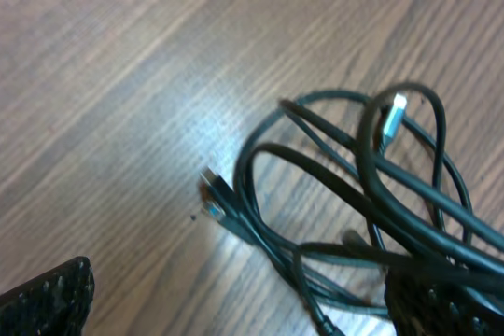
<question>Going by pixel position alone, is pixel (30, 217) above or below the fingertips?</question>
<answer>Above.</answer>
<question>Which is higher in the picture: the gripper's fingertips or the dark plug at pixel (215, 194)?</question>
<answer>The dark plug at pixel (215, 194).</answer>
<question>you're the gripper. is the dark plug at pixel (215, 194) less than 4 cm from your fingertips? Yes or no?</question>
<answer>No.</answer>
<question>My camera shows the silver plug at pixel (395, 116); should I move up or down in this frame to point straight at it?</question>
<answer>Up.</answer>
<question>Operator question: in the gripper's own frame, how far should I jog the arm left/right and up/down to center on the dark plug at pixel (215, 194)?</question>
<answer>1.6 cm left; 2.2 cm down.</answer>
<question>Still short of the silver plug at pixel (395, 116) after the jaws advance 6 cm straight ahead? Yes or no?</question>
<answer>Yes.</answer>
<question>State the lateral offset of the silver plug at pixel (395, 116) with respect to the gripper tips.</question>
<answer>10.0 cm right.</answer>
